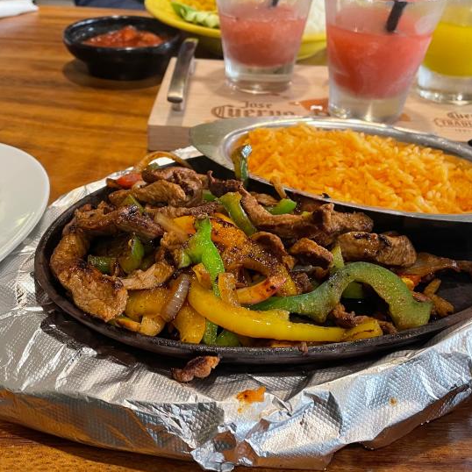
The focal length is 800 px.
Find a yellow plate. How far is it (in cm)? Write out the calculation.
Pixel: (209, 34)
Opposite edges: (144, 3), (321, 50)
Size in the image = √((321 - 144)² + (50 - 3)²) = 183 px
Real size ≈ 17.7 cm
Depth = focal length × real size / size in the image = 800 × 17.7 / 183 = 77.4 cm
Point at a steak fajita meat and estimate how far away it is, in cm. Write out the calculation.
Pixel: (86, 278)
Opposite edges: (60, 240), (114, 317)
Size in the image = √((114 - 60)² + (317 - 240)²) = 94 px
Real size ≈ 4.9 cm
Depth = focal length × real size / size in the image = 800 × 4.9 / 94 = 41.7 cm
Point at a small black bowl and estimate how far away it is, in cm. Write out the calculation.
Pixel: (122, 55)
Opposite edges: (64, 41), (175, 52)
Size in the image = √((175 - 64)² + (52 - 41)²) = 112 px
Real size ≈ 10.1 cm
Depth = focal length × real size / size in the image = 800 × 10.1 / 112 = 72.1 cm
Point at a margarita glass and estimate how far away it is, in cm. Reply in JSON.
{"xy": [374, 47], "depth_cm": 60.2}
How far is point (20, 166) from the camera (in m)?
0.53
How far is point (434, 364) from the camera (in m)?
0.40
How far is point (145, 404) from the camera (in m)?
0.38
